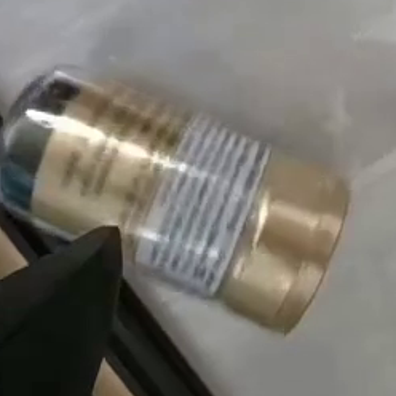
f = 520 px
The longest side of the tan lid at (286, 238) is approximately 2 inches.
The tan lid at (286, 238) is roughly 1 inch across.
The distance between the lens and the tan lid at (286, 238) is 6 inches.
